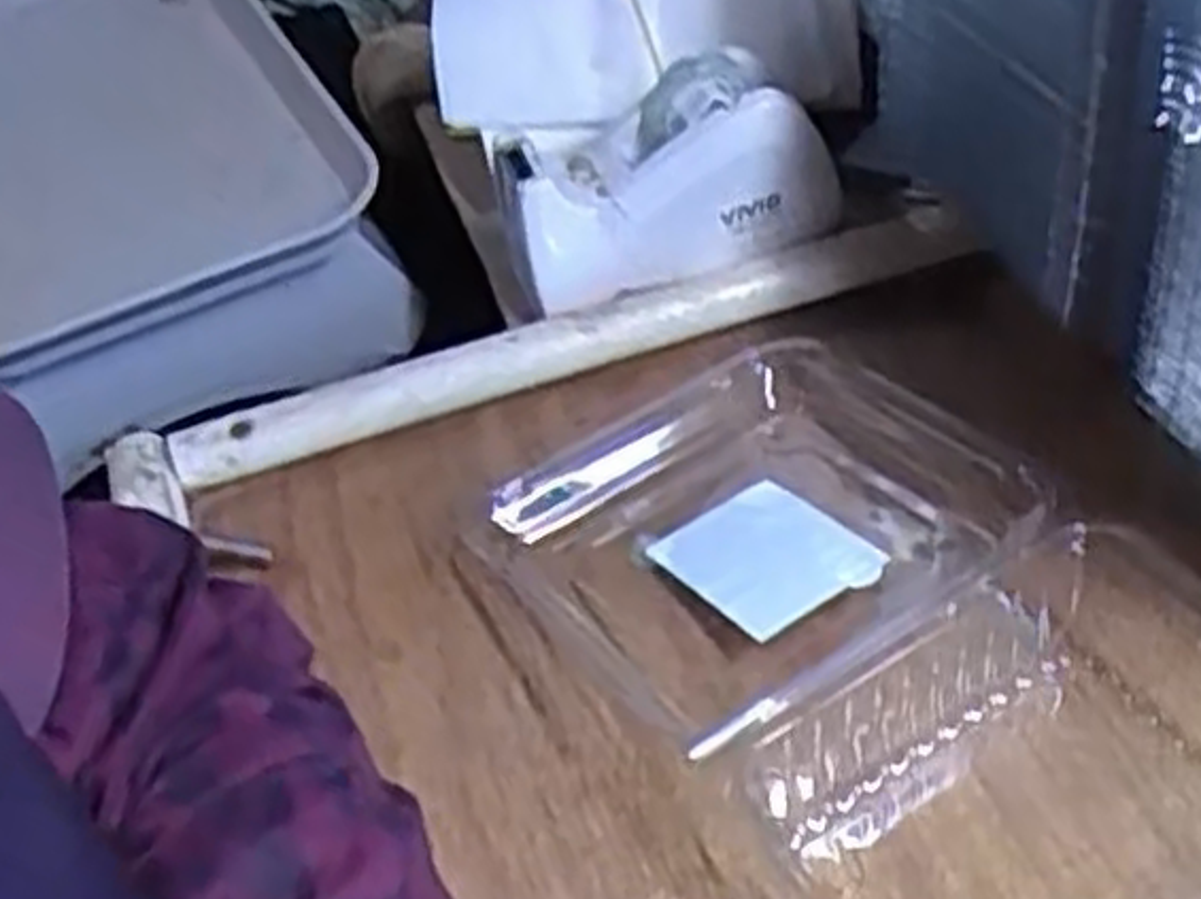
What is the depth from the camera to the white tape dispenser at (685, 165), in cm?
62.7
